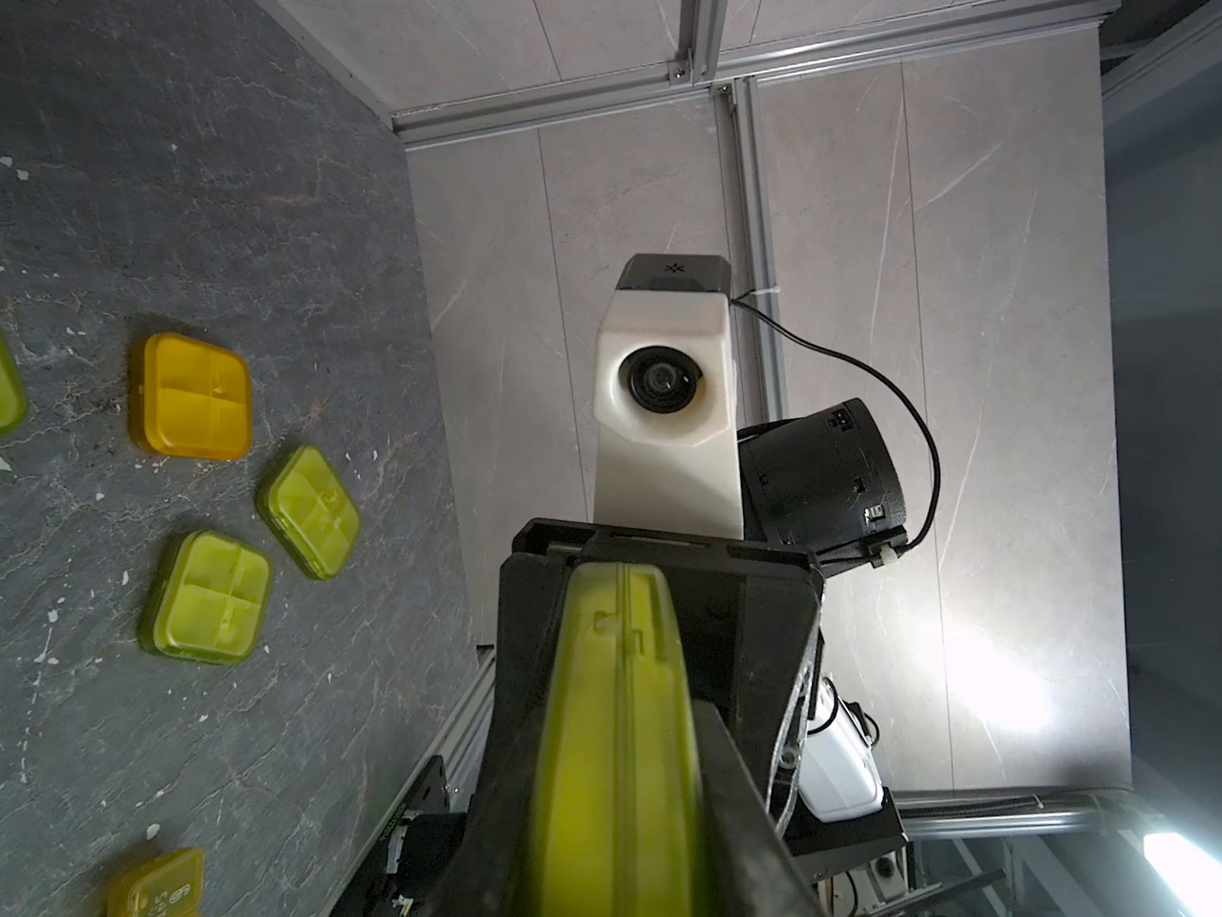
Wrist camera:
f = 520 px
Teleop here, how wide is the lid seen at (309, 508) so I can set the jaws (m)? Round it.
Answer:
0.06 m
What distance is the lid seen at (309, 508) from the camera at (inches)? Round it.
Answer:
16 in
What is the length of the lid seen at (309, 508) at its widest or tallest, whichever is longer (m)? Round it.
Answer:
0.09 m
